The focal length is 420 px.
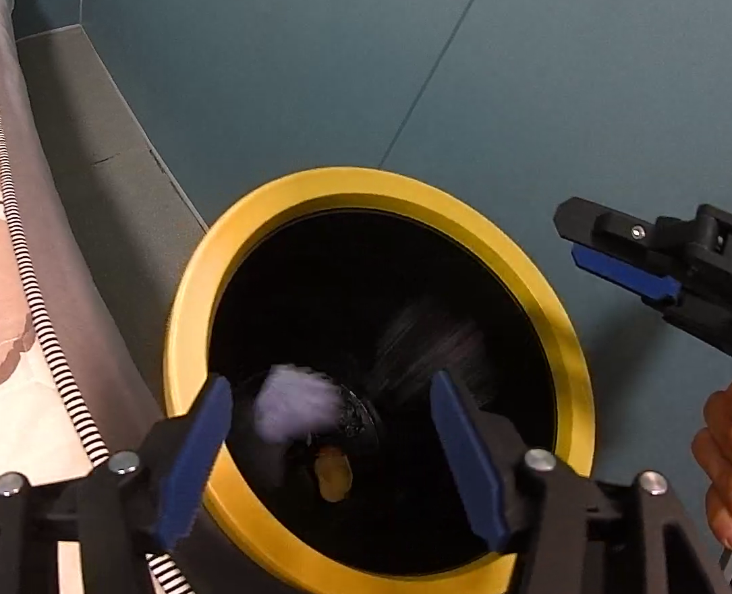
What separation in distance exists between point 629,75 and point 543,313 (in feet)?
0.66

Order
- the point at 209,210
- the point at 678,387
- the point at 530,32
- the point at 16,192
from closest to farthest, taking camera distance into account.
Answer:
1. the point at 16,192
2. the point at 530,32
3. the point at 678,387
4. the point at 209,210

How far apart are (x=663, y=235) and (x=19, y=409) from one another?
0.28m

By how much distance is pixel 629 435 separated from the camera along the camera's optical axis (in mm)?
352

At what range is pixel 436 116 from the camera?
1.234 feet

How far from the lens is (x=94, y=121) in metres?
0.87

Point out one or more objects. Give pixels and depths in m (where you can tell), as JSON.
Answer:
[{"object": "small orange scrap", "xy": [334, 476]}, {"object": "pale lilac wad", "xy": [294, 405]}, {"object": "blue-grey wall", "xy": [331, 21], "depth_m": 0.399}]

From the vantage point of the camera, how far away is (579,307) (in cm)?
35.5

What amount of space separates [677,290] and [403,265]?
0.21m

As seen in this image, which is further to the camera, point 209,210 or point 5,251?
point 209,210

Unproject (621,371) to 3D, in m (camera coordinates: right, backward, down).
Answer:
(0.248, -0.342, 0.074)

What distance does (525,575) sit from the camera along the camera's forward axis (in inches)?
1.96

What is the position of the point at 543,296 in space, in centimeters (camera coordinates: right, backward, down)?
(13.6, -29.7, 0.1)

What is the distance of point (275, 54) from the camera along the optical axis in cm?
48.4

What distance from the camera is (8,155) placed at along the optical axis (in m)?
0.23

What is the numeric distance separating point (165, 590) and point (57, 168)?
1.01 m

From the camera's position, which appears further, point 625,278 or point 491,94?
point 491,94

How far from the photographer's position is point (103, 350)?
0.23m
